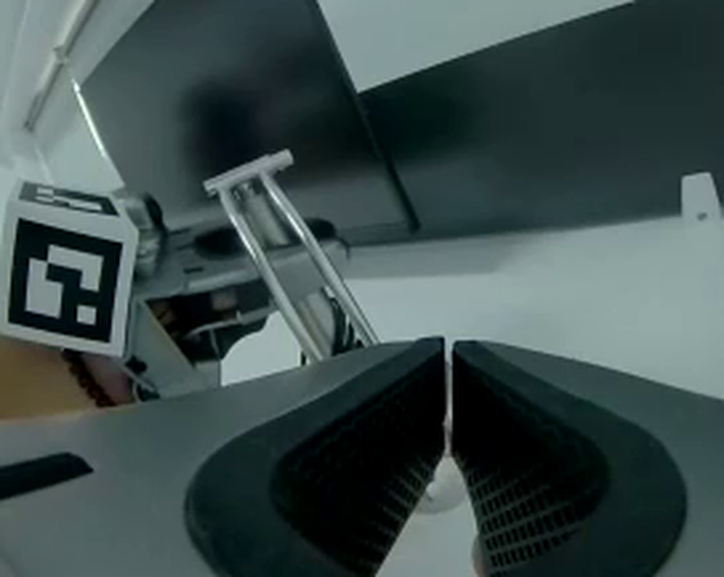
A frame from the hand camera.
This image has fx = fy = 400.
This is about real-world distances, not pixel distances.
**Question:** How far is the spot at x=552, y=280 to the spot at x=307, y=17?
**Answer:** 36.9 centimeters

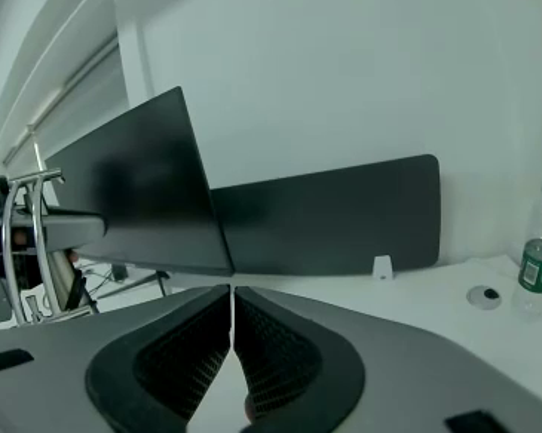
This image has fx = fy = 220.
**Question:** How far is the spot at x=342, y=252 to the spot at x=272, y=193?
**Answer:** 19.9 centimeters

